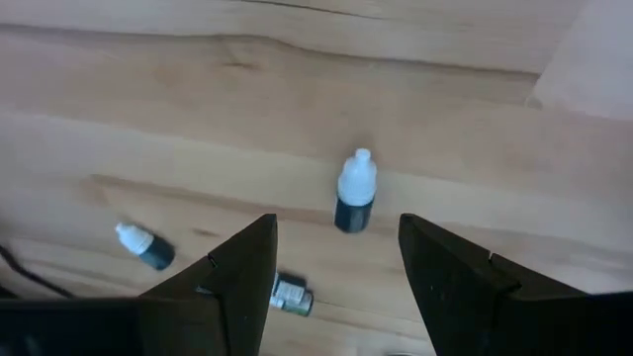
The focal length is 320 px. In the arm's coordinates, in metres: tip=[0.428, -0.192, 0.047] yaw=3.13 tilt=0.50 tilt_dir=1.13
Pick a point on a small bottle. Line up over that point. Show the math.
Small bottle: pixel (357, 178)
Spot straight below the gripper: (361, 153)
Error right in the picture ≈ 0.000 m
Error up in the picture ≈ -0.011 m
Picture right, in the arm's axes = (cos(yaw), sin(yaw)) = (cos(3.13), sin(3.13)) = (-1.000, 0.012)
Picture up, in the arm's axes = (-sin(yaw), cos(yaw)) = (-0.012, -1.000)
Move = error right * picture right + error up * picture up = 0.000 * (-1.000, 0.012) + (-0.011) * (-0.012, -1.000) = (0.000, 0.011) m
New position = tip + move = (0.428, -0.192) + (0.000, 0.011) = (0.428, -0.181) m
Length of the move = sqrt(0.000^2 + 0.011^2) = 0.011 m
Lined up already (within 0.02 m)? 0.011 < 0.02, so yes
